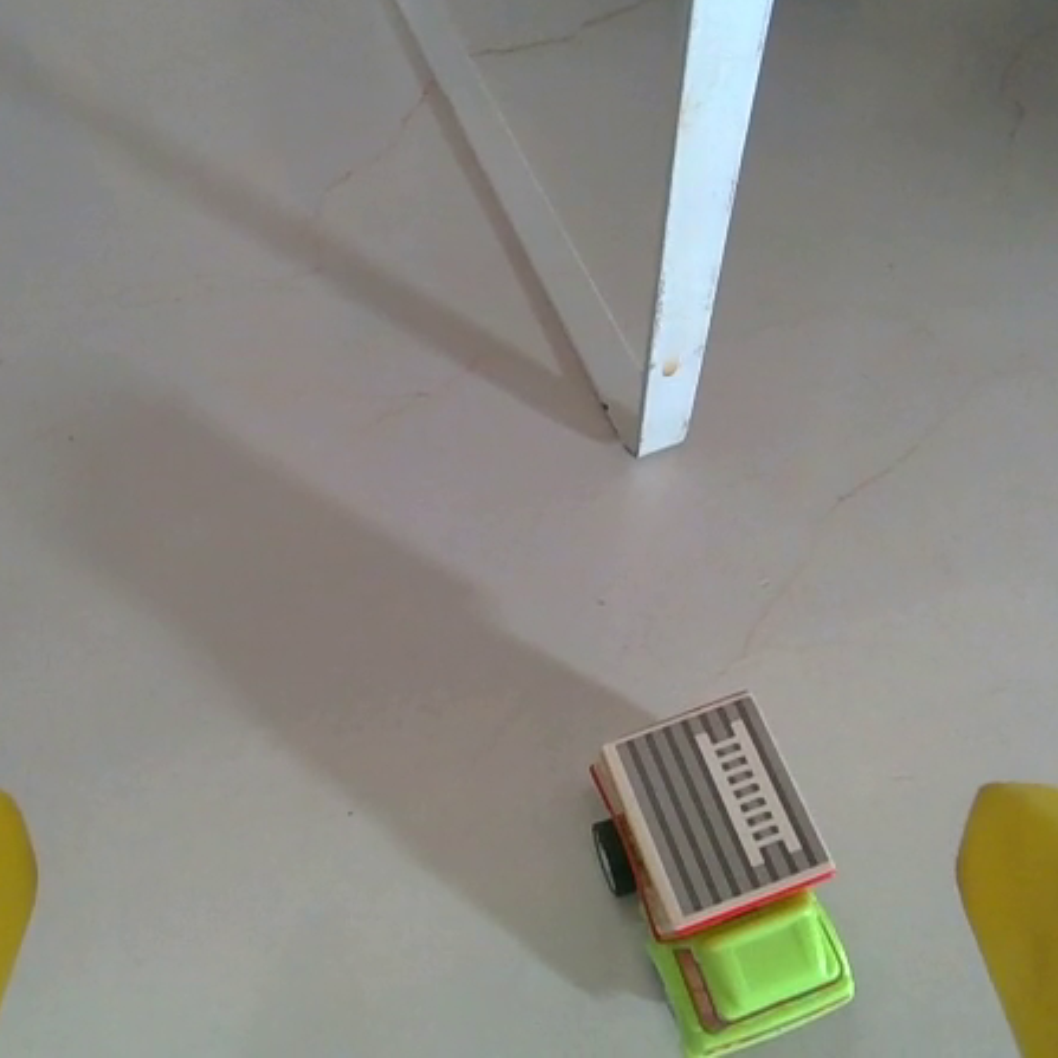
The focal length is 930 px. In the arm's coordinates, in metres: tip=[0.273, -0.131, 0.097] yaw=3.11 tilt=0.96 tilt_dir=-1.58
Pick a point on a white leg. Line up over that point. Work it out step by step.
White leg: at (647, 396)
Spot straight below the gripper: (504, 911)
Offset right in the picture ≈ 0.030 m
Offset up in the picture ≈ 0.089 m
Picture right, in the arm's axes = (cos(yaw), sin(yaw)) = (cos(3.11), sin(3.11)) = (-1.000, 0.032)
Picture up, in the arm's axes = (-sin(yaw), cos(yaw)) = (-0.032, -1.000)
Move = offset right × picture right + offset up × picture up = 0.030 × (-1.000, 0.032) + 0.089 × (-0.032, -1.000) = (-0.033, -0.088) m
Target = tip + move = (0.273, -0.131) + (-0.033, -0.088) = (0.240, -0.219) m
Distance to move = √((-0.033)² + (-0.088)²) = 0.094 m
Lined up before moving (within 0.02 m)? 0.094 ≥ 0.02, so no
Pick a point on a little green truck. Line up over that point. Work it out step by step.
Little green truck: at (708, 834)
Spot straight below the gripper: (504, 911)
Offset right in the picture ≈ 0.031 m
Offset up in the picture ≈ 0.007 m
Picture right, in the arm's axes = (cos(yaw), sin(yaw)) = (cos(3.11), sin(3.11)) = (-1.000, 0.032)
Picture up, in the arm's axes = (-sin(yaw), cos(yaw)) = (-0.032, -1.000)
Move = offset right × picture right + offset up × picture up = 0.031 × (-1.000, 0.032) + 0.007 × (-0.032, -1.000) = (-0.031, -0.006) m
Target = tip + move = (0.273, -0.131) + (-0.031, -0.006) = (0.242, -0.137) m
Distance to move = √((-0.031)² + (-0.006)²) = 0.032 m
Lined up before moving (within 0.02 m)? 0.032 ≥ 0.02, so no
